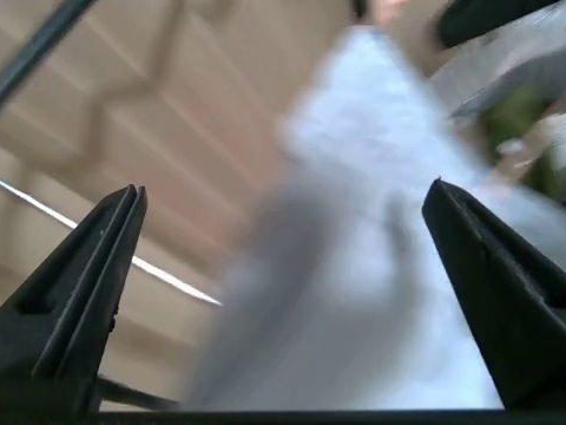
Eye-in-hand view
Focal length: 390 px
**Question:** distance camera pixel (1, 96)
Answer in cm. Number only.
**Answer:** 39.3

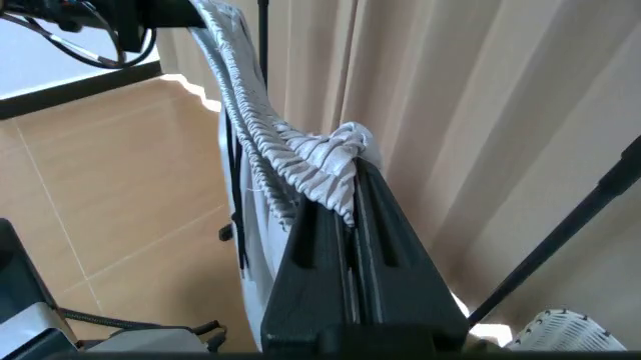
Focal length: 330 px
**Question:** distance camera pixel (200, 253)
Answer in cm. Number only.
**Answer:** 106.7

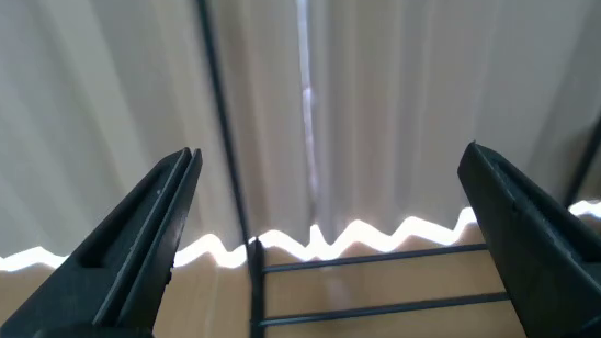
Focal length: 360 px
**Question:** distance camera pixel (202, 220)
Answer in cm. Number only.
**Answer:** 104.1

